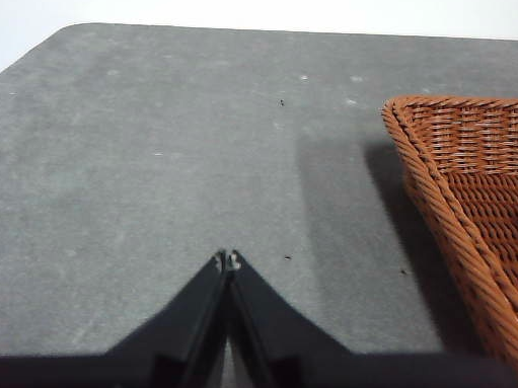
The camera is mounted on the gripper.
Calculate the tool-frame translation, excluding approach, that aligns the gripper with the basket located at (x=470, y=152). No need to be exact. 20cm to the right, 4cm down
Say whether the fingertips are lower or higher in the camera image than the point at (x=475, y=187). lower
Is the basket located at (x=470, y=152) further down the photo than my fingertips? no
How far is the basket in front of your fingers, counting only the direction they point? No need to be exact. 24cm
